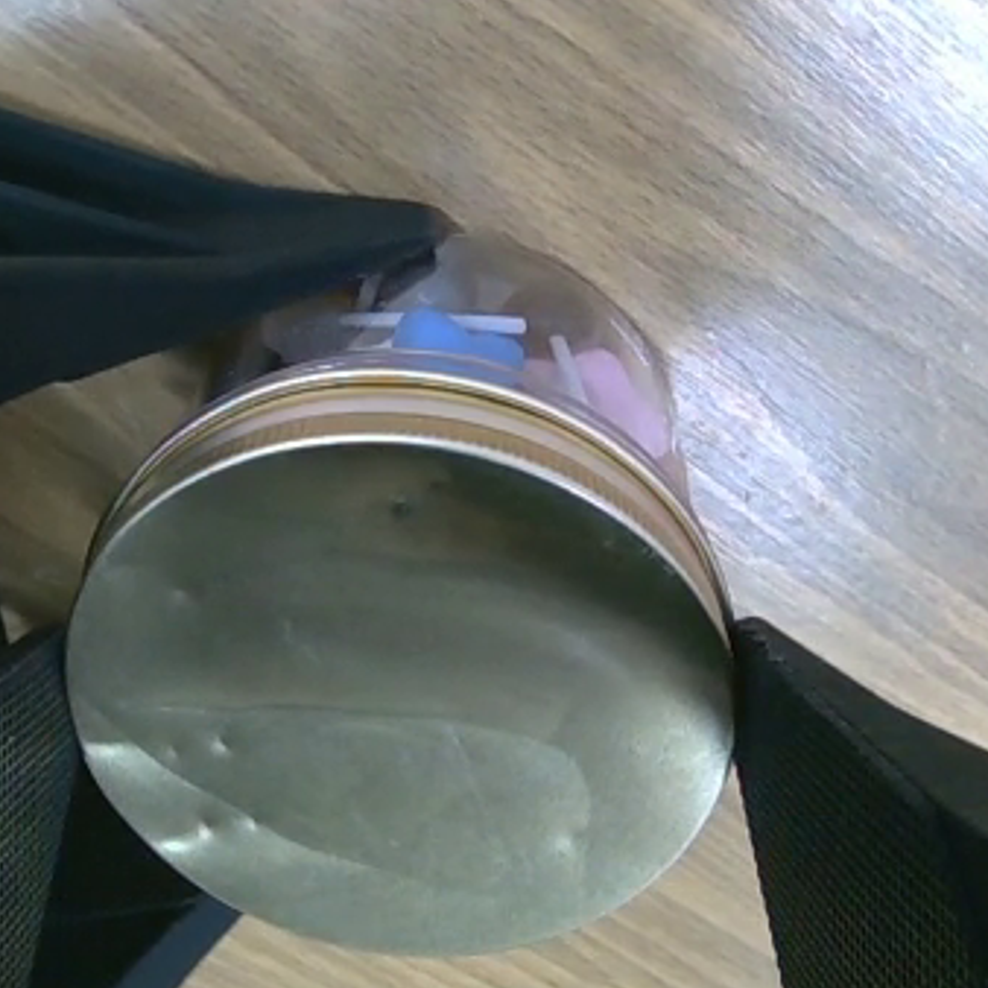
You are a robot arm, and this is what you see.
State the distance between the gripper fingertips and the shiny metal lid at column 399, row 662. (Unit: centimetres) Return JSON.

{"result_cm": 1.8}

